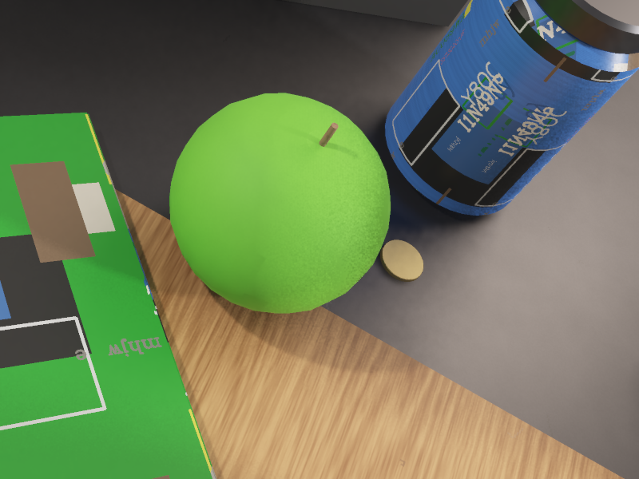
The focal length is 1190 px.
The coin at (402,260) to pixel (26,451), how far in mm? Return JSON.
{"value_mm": 182}

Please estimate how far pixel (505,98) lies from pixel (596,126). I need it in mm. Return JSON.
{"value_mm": 152}

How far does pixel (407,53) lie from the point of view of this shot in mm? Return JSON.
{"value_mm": 562}

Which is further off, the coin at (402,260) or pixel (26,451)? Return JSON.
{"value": "coin at (402,260)"}

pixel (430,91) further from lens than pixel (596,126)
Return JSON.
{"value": false}

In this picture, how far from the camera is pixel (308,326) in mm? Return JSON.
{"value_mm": 450}

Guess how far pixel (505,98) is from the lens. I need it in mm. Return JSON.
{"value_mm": 457}

